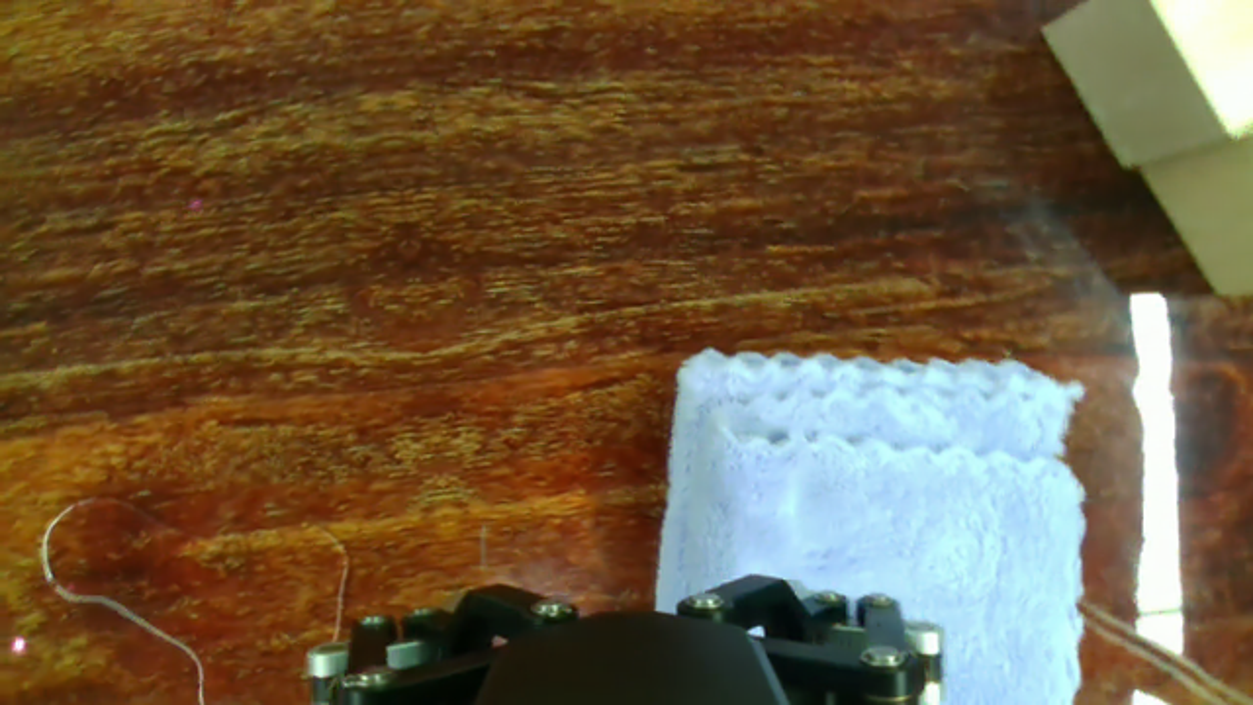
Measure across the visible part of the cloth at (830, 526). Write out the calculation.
Physical size: about 14.8 cm
Edges: (664, 521), (1081, 536)
Apparent size = sqrt((1081 - 664)^2 + (536 - 521)^2) = 417 px
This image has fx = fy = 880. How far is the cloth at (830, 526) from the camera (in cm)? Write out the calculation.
Depth = focal length * physical size / apparent size = 880 * 14.8 / 417 = 31.2 cm
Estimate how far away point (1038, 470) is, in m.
0.311
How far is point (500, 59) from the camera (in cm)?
31.8
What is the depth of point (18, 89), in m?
0.309
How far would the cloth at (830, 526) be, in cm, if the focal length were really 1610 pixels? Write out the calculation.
Depth = focal length * physical size / apparent size = 1610 * 14.8 / 417 = 57.1 cm
